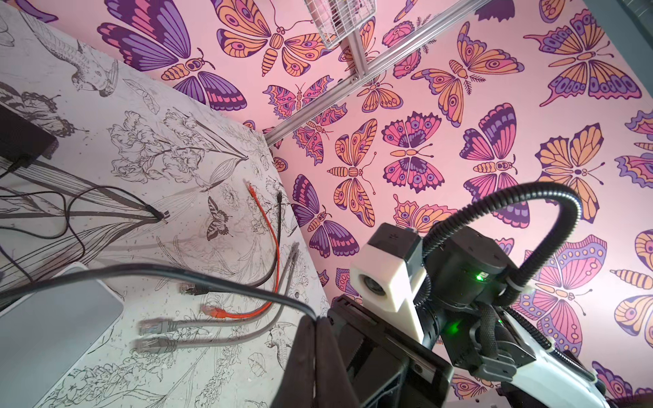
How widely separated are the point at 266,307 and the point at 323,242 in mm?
369

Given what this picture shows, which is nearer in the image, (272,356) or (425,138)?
(272,356)

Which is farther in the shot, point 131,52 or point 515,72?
point 515,72

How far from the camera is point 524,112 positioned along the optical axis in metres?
0.618

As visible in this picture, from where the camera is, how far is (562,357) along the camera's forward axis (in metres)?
0.253

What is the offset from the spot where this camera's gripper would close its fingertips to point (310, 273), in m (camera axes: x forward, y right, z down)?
(0.619, -0.010, 0.165)

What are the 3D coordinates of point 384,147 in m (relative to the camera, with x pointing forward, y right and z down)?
(0.745, 0.229, -0.159)

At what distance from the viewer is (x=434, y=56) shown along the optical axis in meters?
0.700

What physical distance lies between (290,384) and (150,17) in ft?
1.745

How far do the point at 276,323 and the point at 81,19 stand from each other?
1.929 ft

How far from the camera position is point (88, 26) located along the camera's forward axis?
14.01 inches

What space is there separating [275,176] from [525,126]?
0.728 metres

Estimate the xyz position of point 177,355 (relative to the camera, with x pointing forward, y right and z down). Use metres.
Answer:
(0.296, -0.176, 0.189)

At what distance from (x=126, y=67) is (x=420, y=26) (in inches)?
30.07

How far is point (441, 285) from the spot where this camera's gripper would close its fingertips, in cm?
17.0

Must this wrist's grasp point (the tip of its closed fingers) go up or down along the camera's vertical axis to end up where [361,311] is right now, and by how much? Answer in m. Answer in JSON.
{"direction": "down", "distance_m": 0.041}

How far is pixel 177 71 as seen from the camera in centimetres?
48.8

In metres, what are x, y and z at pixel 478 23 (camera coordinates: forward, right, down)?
(0.661, 0.478, -0.473)

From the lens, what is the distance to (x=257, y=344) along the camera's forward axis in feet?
1.378

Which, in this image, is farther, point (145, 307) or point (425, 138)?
point (425, 138)

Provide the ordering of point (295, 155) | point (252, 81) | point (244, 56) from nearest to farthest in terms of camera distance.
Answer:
point (244, 56) < point (252, 81) < point (295, 155)

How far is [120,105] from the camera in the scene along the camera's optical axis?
373mm

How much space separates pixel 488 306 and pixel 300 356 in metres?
0.238

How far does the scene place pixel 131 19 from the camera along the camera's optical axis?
0.373 meters

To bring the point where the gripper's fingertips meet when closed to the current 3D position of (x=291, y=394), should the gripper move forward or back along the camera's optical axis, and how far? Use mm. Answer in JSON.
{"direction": "back", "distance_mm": 36}

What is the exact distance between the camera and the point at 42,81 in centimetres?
28.8

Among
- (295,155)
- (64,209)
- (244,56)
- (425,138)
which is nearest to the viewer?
(64,209)
